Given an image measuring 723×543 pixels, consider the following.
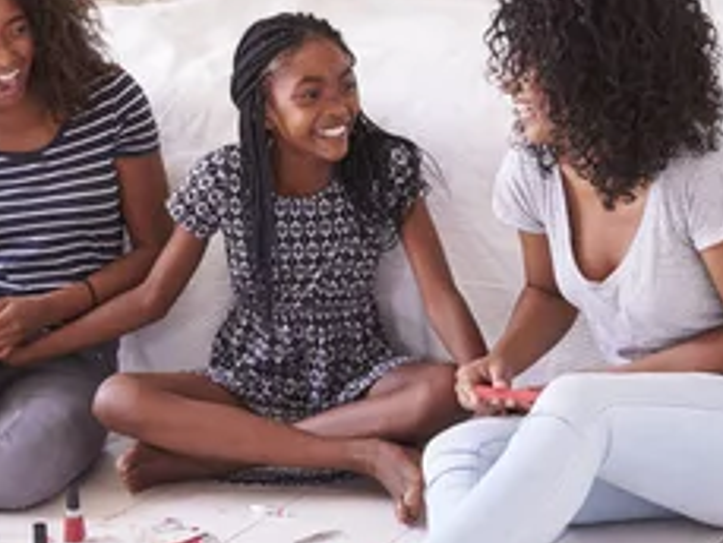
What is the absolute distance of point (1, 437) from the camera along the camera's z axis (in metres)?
2.68

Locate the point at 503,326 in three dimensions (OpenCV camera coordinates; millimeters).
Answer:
(189, 74, 2841)

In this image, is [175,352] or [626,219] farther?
[175,352]

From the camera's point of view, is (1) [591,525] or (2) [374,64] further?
(2) [374,64]

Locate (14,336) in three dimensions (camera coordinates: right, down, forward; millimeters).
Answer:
(-450, 84, 2740)

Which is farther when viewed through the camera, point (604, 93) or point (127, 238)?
point (127, 238)

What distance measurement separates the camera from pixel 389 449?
8.61 ft

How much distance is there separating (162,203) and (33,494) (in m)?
0.44

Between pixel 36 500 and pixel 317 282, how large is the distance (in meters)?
0.45

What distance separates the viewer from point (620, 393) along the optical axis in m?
2.26

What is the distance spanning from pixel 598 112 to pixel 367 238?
1.59ft

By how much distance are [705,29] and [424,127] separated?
0.56 m

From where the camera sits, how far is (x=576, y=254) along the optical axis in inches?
98.0

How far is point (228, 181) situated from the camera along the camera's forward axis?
2.71 m

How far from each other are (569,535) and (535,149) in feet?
1.48

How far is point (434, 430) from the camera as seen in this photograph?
2.66 m

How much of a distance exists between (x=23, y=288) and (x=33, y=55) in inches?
12.3

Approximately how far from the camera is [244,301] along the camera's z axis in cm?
275

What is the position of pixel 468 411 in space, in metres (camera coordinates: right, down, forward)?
(0.13, 0.18, 2.67)

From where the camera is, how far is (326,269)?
271 cm

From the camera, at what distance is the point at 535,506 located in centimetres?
215
